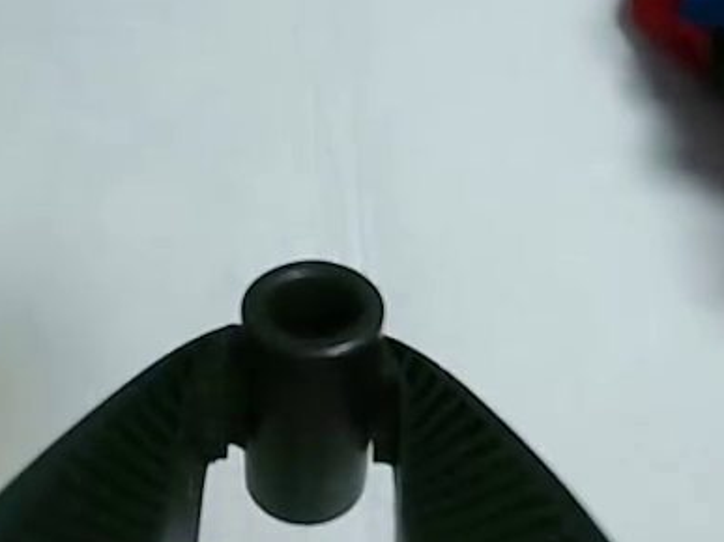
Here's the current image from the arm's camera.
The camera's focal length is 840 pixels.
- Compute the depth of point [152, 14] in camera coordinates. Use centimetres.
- 33.3 centimetres
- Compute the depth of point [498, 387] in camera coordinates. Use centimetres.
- 28.7 centimetres
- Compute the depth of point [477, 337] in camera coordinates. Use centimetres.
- 29.3 centimetres
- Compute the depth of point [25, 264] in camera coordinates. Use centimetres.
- 29.5 centimetres
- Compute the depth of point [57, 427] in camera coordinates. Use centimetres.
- 27.6 centimetres
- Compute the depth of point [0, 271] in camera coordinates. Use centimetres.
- 29.3 centimetres
